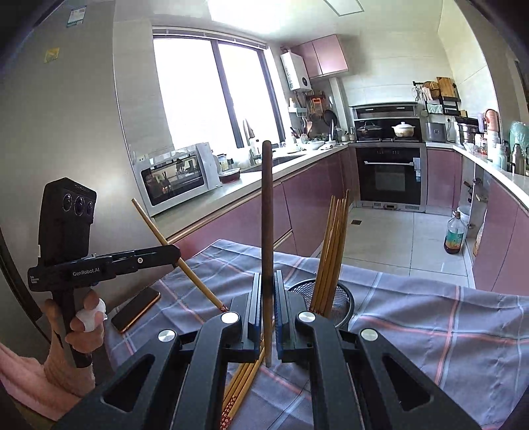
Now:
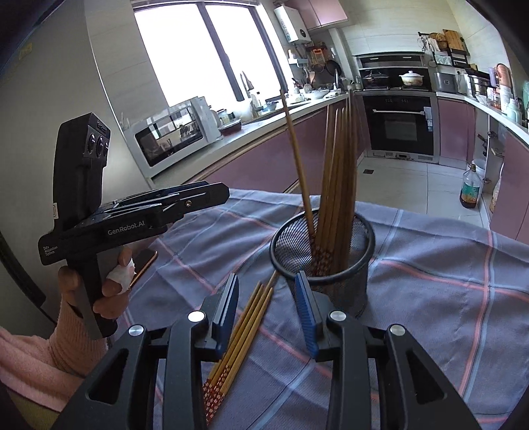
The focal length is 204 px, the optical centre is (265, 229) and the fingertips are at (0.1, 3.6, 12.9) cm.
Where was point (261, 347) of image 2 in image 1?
[261, 382]
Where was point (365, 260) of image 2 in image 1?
[347, 319]
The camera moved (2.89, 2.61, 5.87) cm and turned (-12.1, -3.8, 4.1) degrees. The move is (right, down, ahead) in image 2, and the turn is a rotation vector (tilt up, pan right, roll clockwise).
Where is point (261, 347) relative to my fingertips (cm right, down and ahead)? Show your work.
In image 1: (261, 382)
Lens distortion: too large to triangulate
Depth ≈ 19.8 cm
Right of the camera ≈ -0.5 cm
Down from the camera ≈ 13.2 cm
Offset = (right, down, depth) − fingertips = (-0.5, 13.2, 19.8) − (0.1, 3.6, 12.9) = (-0.6, 9.6, 6.9) cm
Would closing now pinch that exact spot? no
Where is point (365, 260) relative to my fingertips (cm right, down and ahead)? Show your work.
In image 1: (347, 319)
Lens distortion: too large to triangulate
Depth ≈ 13.1 cm
Right of the camera ≈ 7.1 cm
Down from the camera ≈ 2.3 cm
Offset = (right, down, depth) − fingertips = (7.1, 2.3, 13.1) − (0.1, 3.6, 12.9) = (7.0, -1.3, 0.2) cm
Would closing now pinch that exact spot? no
